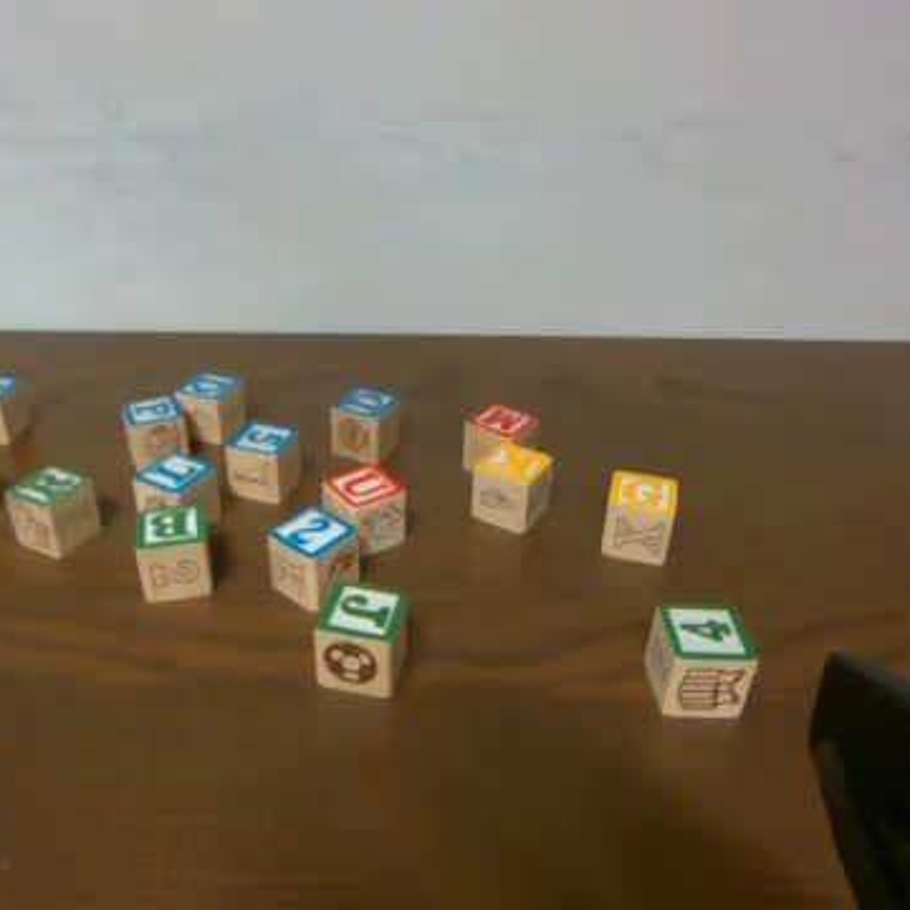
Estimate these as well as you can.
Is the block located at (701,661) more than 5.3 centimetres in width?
nope
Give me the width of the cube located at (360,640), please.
roughly 3.4 centimetres
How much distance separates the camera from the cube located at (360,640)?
roughly 30.8 centimetres
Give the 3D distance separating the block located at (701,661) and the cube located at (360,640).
roughly 12.4 centimetres
